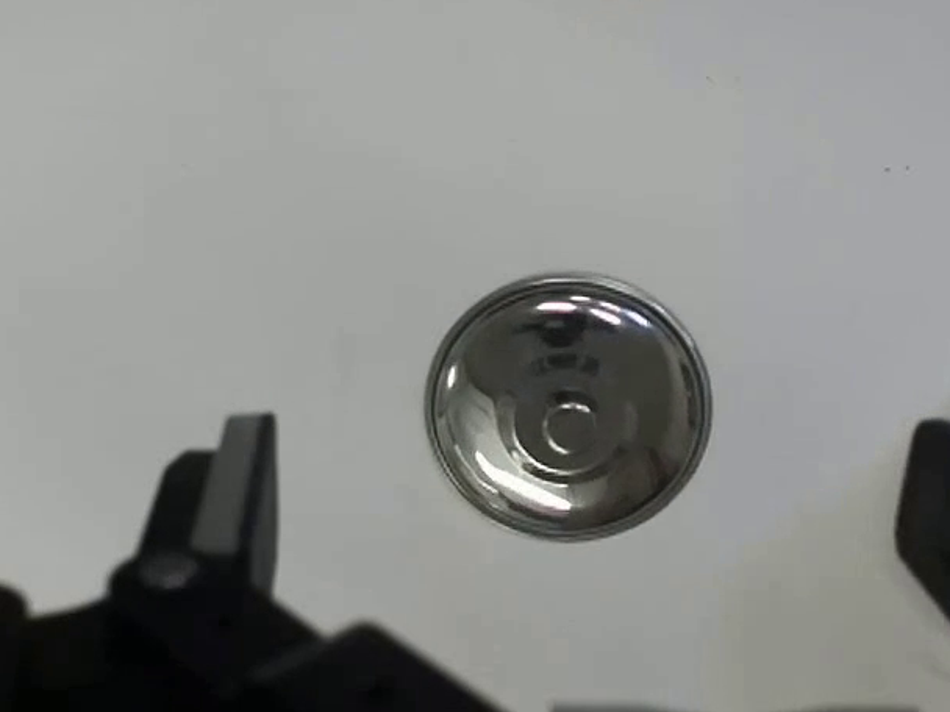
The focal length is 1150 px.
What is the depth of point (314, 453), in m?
0.402
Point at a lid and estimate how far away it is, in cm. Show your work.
Pixel: (566, 398)
Edges: (427, 407), (710, 407)
Apparent size = 710 - 427 = 283 px
Actual size ≈ 9.4 cm
Distance from the camera = focal length × actual size / apparent size = 1150 × 9.4 / 283 = 38.2 cm
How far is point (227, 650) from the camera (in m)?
0.104
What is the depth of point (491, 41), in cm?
36.3
